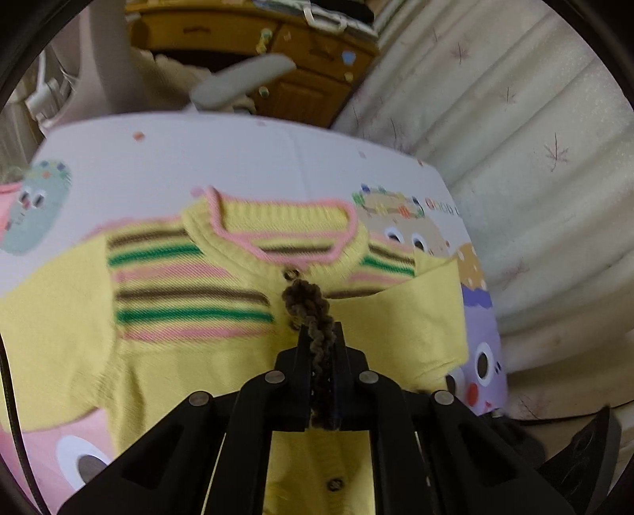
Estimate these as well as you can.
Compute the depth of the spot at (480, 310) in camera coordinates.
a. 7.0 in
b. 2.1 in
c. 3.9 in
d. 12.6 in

d.

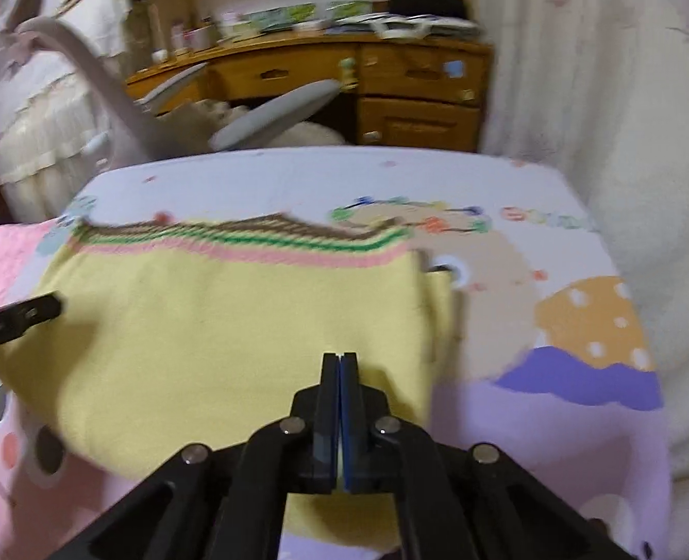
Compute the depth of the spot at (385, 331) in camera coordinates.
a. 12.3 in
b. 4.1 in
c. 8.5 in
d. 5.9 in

d.

